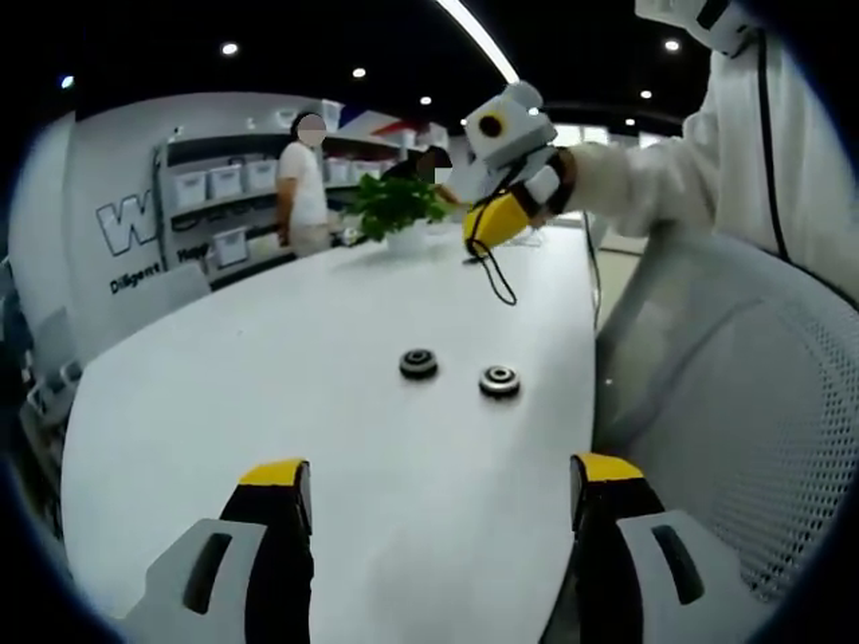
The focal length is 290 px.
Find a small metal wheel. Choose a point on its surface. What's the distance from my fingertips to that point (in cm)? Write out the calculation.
Where the fingertips would meet: at (445, 463), depth ≈ 11.6 cm
Small metal wheel: at (419, 365), depth ≈ 30.8 cm
Forward = object depth - fingertip depth = 30.8 - 11.6 = 19.2 cm
Right of the fingertips ≈ -2.3 cm
Down from the fingertips ≈ -1.9 cm
Total distance = √(forward² + right² + down²) = √(19.2² + (-2.3)² + (-1.9)²) = 19.4 cm
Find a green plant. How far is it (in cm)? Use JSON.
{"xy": [389, 204], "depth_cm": 85.0}
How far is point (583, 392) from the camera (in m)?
0.266
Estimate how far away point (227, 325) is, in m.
0.514
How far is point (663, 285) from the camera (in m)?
0.257
